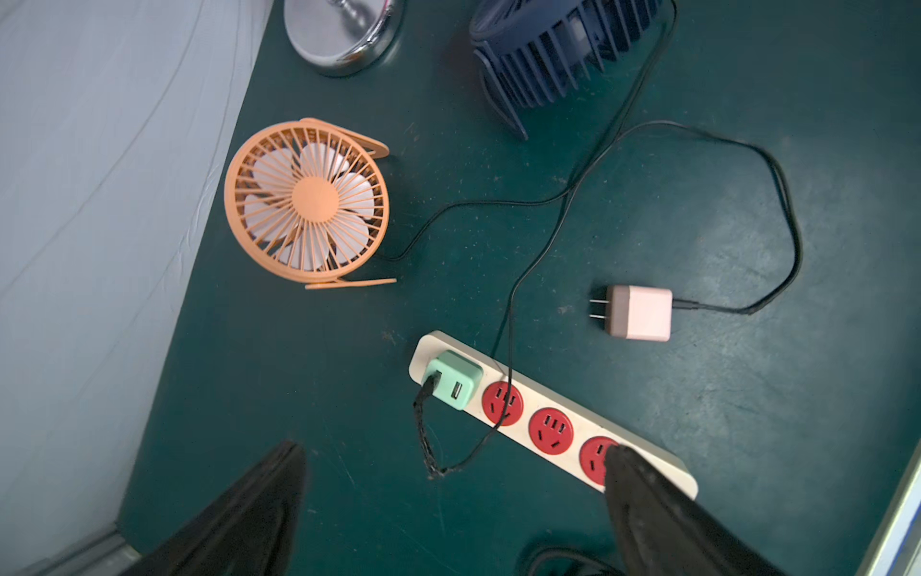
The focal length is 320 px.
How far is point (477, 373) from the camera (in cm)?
26.7
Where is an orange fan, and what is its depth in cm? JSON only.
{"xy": [305, 188], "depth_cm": 26.8}
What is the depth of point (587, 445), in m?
0.264
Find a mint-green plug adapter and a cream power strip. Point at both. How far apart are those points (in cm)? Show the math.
Mint-green plug adapter: pixel (462, 373), depth ≈ 25.0 cm
Cream power strip: pixel (561, 430), depth ≈ 27.2 cm
Gap across the image ≈ 9.9 cm
Depth gap = 27.2 - 25.0 = 2.2 cm
Total distance = √(gap across the image² + depth gap²) = √(9.9² + 2.2²) = 10.1 cm
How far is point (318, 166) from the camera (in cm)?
27.5
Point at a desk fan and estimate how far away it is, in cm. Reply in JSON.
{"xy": [535, 41], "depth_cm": 21.0}
